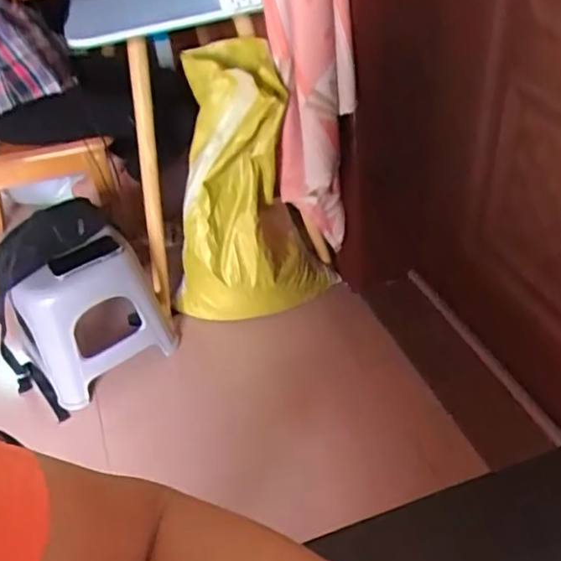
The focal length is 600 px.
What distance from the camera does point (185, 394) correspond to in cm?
167.6

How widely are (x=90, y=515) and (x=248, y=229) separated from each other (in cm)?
102.6

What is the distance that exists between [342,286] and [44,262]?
78.0 centimetres

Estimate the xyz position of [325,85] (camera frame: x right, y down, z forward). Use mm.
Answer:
(85, -367, 1142)

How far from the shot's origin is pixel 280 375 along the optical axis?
158.9cm

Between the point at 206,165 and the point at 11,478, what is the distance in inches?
43.50

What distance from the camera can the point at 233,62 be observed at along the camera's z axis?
1.283m

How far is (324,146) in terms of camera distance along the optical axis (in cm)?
124.8

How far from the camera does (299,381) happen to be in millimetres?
1578

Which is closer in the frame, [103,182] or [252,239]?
[252,239]

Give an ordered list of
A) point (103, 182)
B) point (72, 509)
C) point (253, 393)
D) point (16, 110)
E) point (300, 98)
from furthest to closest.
point (253, 393)
point (103, 182)
point (16, 110)
point (300, 98)
point (72, 509)

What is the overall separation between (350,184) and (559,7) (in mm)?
605

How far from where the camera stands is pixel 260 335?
1557 millimetres

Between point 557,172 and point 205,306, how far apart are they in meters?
0.852

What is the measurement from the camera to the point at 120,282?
1.323 metres

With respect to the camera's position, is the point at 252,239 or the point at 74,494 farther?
the point at 252,239

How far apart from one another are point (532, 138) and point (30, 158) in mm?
1028

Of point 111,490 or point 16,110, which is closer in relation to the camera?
point 111,490

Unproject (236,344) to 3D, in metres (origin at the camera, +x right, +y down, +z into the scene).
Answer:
(-0.115, 0.168, 1.582)

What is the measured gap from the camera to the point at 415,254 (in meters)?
1.756

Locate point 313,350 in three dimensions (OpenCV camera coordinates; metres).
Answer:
(0.084, 0.181, 1.548)

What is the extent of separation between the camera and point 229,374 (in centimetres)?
162.0

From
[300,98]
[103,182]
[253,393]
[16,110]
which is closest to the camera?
[300,98]
